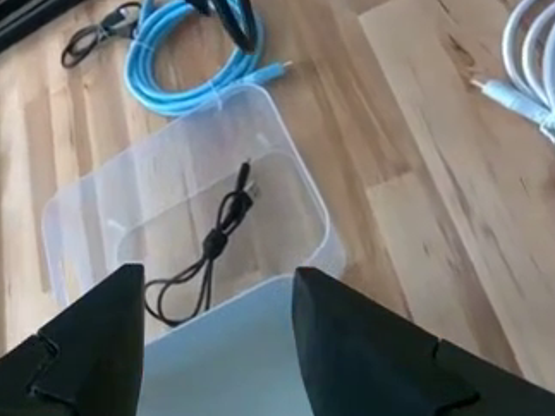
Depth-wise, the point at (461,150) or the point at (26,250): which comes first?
the point at (461,150)
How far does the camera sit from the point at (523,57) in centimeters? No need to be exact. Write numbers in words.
forty centimetres
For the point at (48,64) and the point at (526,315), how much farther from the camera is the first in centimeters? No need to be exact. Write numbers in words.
twenty-four centimetres
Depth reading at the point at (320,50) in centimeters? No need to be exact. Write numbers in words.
forty-seven centimetres
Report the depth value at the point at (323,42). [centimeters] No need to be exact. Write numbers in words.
forty-seven centimetres
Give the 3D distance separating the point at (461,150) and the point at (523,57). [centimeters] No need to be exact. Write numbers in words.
seven centimetres
